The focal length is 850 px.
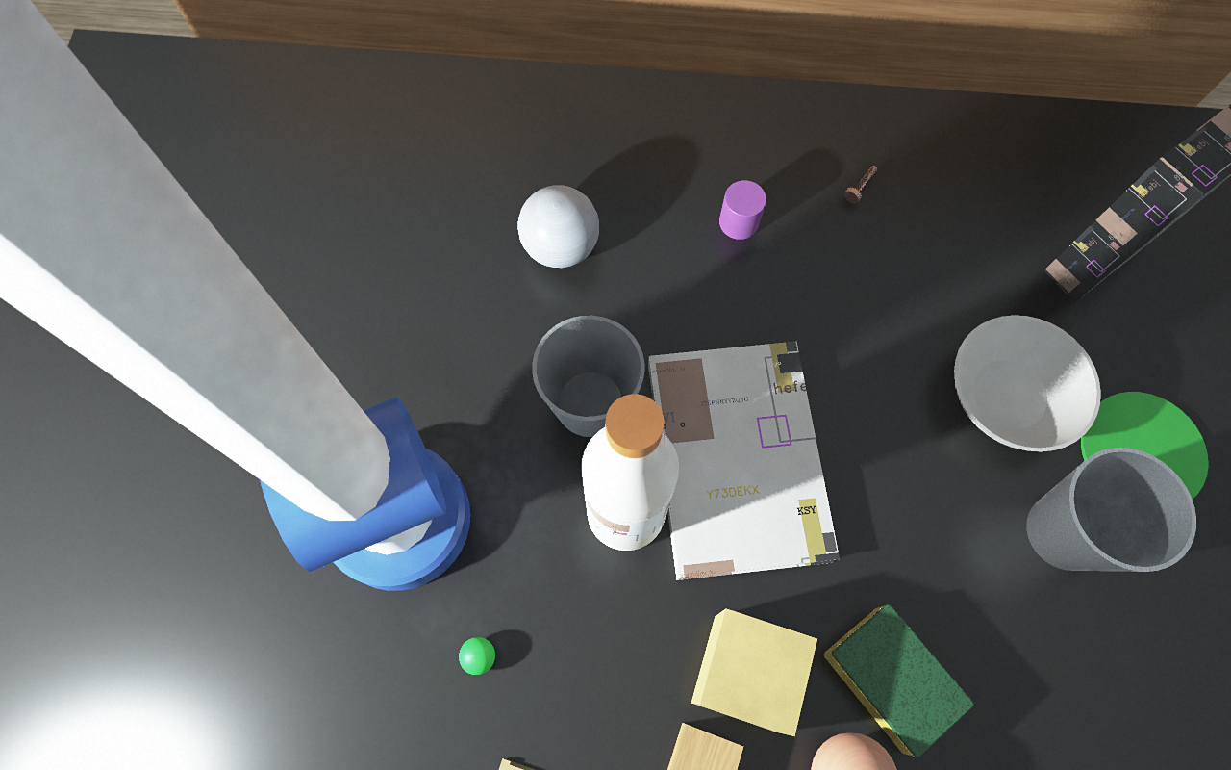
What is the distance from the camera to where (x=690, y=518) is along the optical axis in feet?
2.086

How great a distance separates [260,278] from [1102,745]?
2.422ft

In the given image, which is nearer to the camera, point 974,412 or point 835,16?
point 974,412

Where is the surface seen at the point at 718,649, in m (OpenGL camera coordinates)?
(0.068, -0.174, -0.561)

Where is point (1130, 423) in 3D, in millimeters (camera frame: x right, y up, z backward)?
(409, -30, -677)

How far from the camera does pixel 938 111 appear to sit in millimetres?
782

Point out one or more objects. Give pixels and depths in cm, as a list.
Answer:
- cup [587, 371]: 68.6 cm
- bottle [629, 474]: 47.9 cm

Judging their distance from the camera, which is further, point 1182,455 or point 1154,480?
point 1182,455

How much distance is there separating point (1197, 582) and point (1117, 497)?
9.7 cm

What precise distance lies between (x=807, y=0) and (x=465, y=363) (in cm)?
55.5

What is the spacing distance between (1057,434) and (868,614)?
20.5cm

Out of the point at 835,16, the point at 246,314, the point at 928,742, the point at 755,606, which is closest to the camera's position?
the point at 246,314

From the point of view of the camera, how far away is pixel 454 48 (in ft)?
3.360

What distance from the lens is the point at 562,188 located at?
0.682 meters

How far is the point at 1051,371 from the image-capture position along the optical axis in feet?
2.249

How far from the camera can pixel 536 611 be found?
62.9cm

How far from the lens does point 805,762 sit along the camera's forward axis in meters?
0.596

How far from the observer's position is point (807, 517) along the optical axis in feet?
2.089
